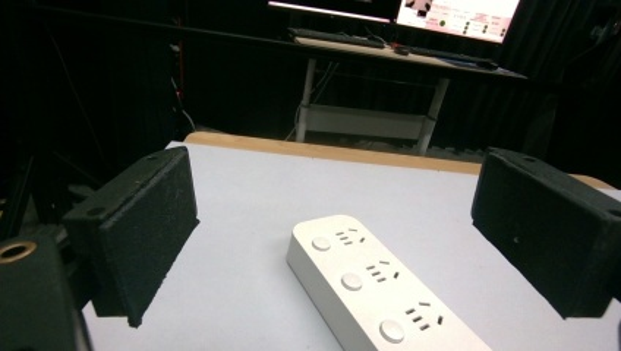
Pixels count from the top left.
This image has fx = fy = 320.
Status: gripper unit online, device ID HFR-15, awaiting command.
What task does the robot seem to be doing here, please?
Reaching to grasp a power strip
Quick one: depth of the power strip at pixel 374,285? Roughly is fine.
9 inches
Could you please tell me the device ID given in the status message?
HFR-15
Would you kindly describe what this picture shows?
Two black gripper jaws are open on either side of a white power strip on a white-topped table, with a desk holding lit screens in the dark background.
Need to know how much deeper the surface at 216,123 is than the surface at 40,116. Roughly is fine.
38 inches
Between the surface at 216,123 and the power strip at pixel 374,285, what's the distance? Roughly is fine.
76 inches
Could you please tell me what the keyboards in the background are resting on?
A desk
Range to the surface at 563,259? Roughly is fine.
3 inches
